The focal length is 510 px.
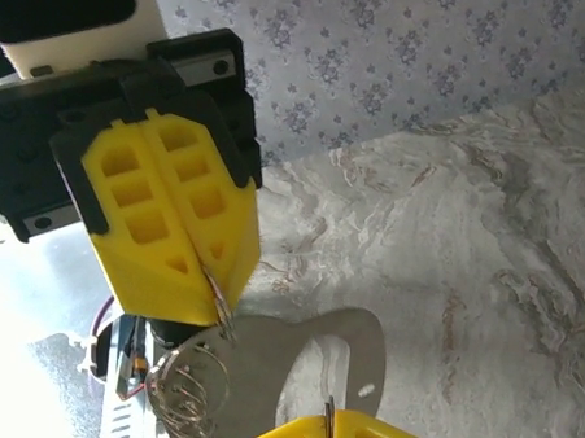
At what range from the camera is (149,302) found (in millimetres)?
150

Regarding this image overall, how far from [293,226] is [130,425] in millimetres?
281

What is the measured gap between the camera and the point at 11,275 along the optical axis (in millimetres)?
643

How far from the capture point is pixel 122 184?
15.1cm

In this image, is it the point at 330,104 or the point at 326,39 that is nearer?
the point at 326,39

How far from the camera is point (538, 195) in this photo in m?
0.57

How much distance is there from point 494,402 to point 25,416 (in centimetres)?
42.4

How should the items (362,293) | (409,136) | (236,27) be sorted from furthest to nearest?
(409,136) > (236,27) > (362,293)

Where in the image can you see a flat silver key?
(353, 340)

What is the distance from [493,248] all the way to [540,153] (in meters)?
0.19

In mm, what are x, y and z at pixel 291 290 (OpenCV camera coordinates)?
(-1, 76, 532)

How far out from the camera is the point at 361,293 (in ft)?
1.67

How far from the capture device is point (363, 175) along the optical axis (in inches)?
26.17

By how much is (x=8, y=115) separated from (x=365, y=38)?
603 mm

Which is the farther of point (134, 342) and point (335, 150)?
point (335, 150)

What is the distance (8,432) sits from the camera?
1.532ft

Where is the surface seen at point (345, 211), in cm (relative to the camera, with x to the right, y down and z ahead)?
(6.5, -0.8, 61.3)

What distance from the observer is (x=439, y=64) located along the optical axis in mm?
740
